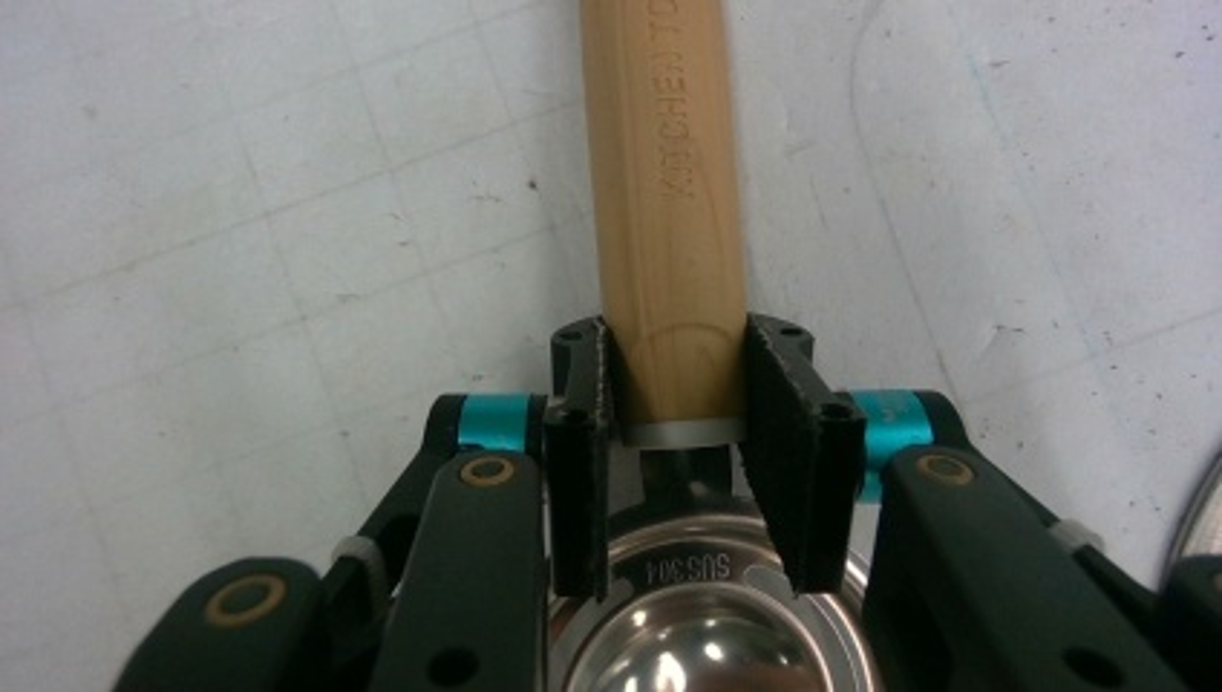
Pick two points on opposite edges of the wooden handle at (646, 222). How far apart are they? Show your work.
Actual size: about 1.9 cm
Endpoints: (598, 226), (736, 217)
Size in pixels = sqrt((736 - 598)^2 + (226 - 217)^2) = 138 px
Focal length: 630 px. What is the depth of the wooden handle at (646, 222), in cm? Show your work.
Depth = focal length * actual size / size in pixels = 630 * 1.9 / 138 = 8.7 cm
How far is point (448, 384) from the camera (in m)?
0.112
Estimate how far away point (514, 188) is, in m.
0.112
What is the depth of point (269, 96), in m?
0.114
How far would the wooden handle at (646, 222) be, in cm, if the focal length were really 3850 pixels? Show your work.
Depth = focal length * actual size / size in pixels = 3850 * 1.9 / 138 = 53.0 cm
